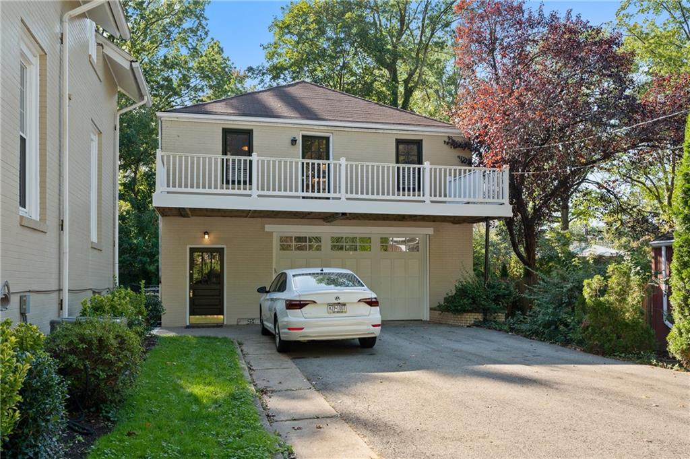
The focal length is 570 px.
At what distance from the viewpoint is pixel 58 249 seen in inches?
295

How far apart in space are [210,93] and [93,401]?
27.7m

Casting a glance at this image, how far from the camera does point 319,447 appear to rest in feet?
16.8

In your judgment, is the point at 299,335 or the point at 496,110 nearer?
the point at 299,335

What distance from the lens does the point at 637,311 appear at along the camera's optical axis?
33.5 feet

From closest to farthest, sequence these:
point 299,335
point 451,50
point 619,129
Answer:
1. point 299,335
2. point 619,129
3. point 451,50

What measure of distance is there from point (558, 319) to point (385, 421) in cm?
781

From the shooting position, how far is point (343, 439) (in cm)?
532

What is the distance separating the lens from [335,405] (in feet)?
21.9

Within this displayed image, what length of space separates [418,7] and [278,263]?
21856 millimetres

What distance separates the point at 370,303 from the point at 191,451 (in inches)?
232

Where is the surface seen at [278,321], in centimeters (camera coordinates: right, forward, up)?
(-122, 1044, -170)

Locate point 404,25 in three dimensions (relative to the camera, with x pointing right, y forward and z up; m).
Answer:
(3.38, 32.09, 11.57)

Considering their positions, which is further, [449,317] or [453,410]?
[449,317]

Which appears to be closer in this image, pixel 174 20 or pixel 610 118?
pixel 610 118

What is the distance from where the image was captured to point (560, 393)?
715cm

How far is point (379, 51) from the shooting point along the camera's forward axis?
29.7 metres

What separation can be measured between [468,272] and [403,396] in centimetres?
1103

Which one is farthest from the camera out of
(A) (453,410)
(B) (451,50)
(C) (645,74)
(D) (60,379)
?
(B) (451,50)

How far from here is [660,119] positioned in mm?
15023

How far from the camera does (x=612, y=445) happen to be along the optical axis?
513 cm

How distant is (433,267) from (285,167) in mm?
5458

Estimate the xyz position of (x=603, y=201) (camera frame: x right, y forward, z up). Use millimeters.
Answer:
(8527, 18688, 912)
